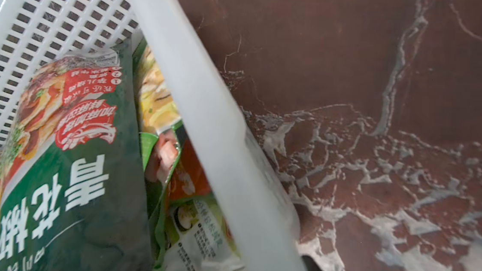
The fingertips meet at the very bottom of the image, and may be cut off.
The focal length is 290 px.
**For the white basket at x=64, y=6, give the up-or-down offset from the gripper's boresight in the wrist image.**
Up 0.05m

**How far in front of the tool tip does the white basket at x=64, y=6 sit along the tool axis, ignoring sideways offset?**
0.17m

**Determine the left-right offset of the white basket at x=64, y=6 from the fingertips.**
Left 0.12m

